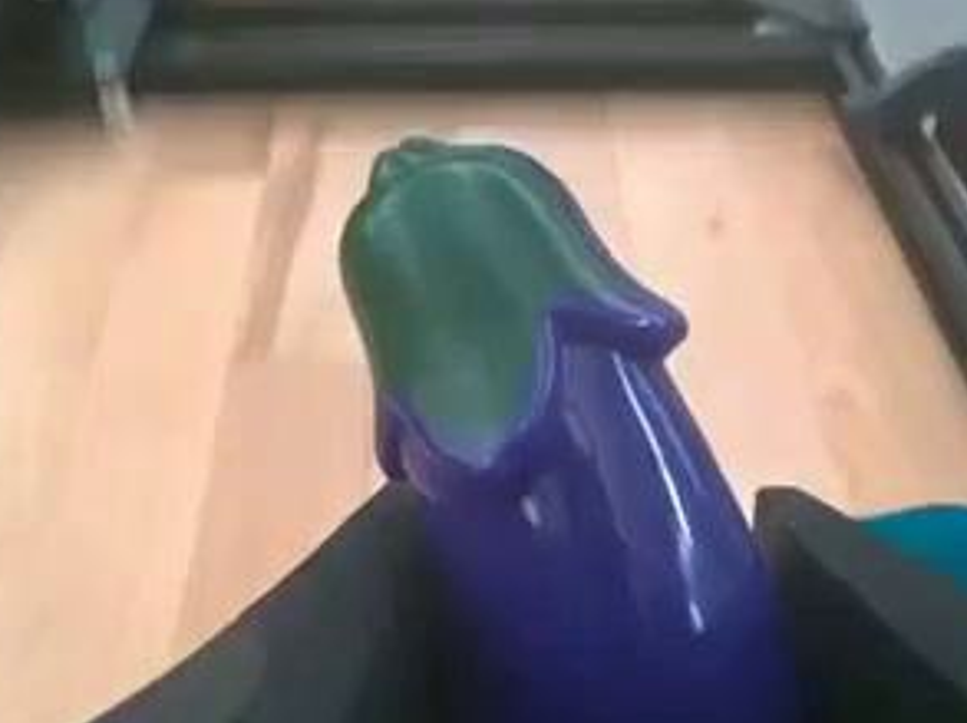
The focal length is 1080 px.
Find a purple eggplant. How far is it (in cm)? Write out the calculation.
Pixel: (585, 605)
Endpoints: (432, 572), (749, 528)
Apparent span = √((749 - 432)² + (572 - 528)²) = 320 px
Real span ≈ 2.6 cm
Depth = focal length · real span / apparent span = 1080 · 2.6 / 320 = 8.8 cm
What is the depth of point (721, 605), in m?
0.083
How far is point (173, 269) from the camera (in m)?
0.387
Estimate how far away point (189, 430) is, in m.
0.331
